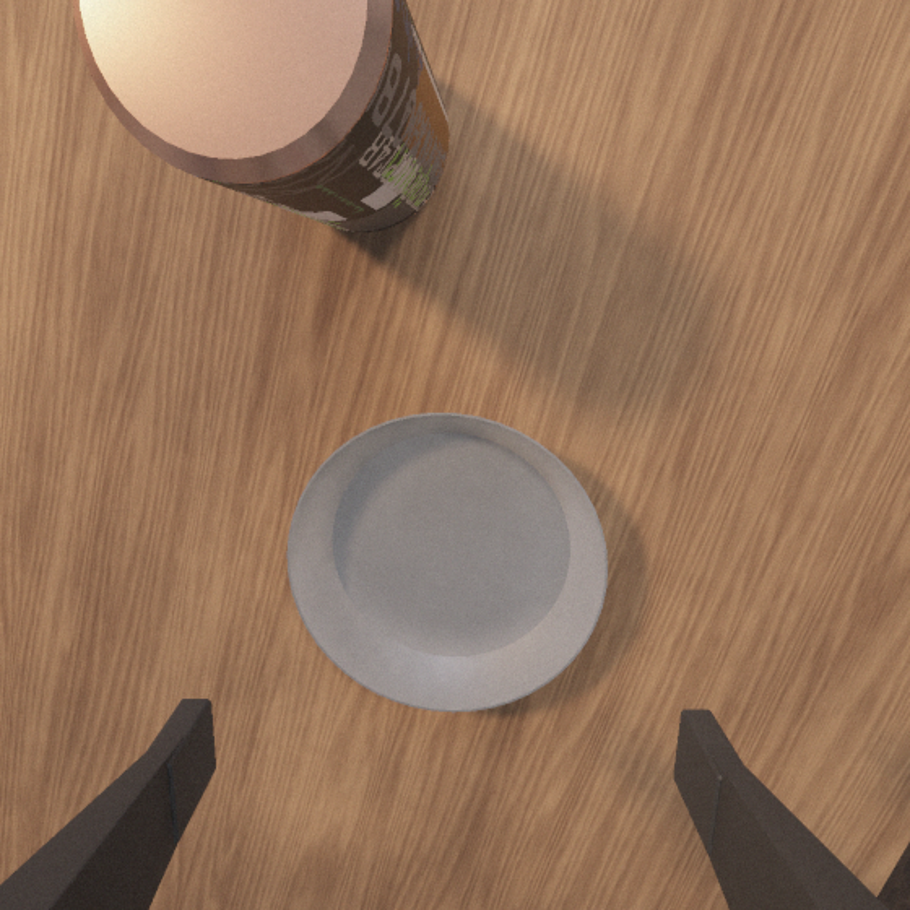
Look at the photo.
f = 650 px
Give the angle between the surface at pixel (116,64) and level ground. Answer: 0°
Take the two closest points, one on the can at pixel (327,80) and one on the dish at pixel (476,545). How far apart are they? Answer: 6.9 centimeters
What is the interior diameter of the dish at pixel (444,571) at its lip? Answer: 12.6 centimeters
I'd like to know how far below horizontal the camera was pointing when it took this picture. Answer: 75°
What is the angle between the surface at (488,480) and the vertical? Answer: 90°
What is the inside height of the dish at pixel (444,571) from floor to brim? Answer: 2.2 centimeters
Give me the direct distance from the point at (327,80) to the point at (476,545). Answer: 18.9 centimeters
